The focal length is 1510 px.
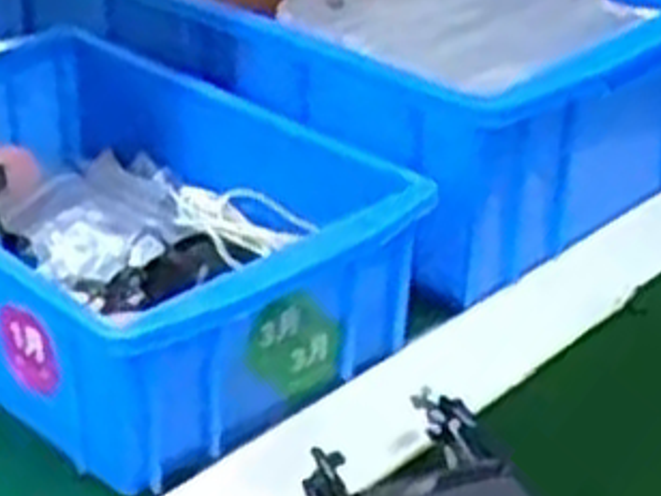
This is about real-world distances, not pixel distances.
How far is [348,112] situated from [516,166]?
6.2 centimetres

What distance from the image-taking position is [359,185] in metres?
0.511

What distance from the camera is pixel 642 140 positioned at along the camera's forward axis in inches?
23.13

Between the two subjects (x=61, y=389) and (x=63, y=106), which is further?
(x=63, y=106)

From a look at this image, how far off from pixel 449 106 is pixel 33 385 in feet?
0.527

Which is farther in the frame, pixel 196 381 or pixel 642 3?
pixel 642 3

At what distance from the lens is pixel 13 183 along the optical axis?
574 mm

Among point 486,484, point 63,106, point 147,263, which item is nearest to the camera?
point 486,484

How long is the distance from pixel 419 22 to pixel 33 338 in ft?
0.728

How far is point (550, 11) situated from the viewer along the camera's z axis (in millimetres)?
604

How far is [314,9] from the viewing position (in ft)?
1.806

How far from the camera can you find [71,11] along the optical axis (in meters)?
0.617

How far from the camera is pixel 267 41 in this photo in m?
0.539

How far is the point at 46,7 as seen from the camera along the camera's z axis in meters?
0.628

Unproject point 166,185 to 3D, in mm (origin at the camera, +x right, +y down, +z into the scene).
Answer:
(-61, -23, 561)

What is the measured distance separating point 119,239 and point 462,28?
0.544 feet

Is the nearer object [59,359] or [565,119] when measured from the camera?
[59,359]

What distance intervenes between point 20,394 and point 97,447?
4.1cm

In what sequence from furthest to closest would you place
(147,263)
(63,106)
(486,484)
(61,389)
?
(63,106) → (147,263) → (61,389) → (486,484)

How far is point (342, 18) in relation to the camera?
0.563m

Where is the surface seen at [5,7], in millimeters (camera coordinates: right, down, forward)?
(-139, -103, 645)

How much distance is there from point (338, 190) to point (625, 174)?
0.130 meters

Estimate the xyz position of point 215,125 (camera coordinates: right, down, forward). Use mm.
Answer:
(-42, -45, 553)
